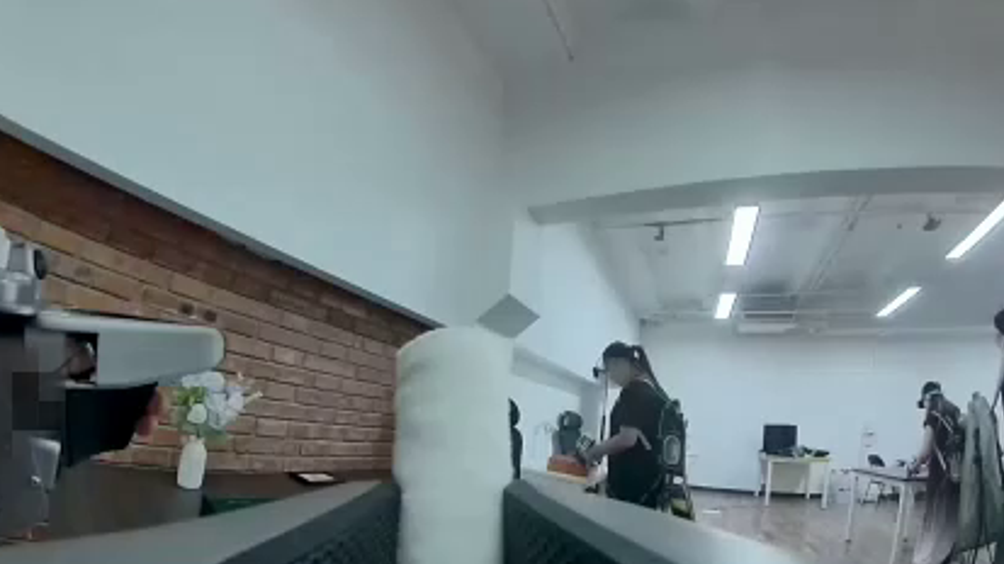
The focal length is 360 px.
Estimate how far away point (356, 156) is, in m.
1.221
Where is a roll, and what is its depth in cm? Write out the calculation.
Position in the image: (455, 441)
Edges: (399, 492), (502, 492)
Apparent size = 502 - 399 = 103 px
Physical size: about 3.0 cm
Distance from the camera = focal length * physical size / apparent size = 360 * 3.0 / 103 = 10.5 cm
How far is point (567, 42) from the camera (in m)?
1.799
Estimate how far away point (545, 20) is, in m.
1.735
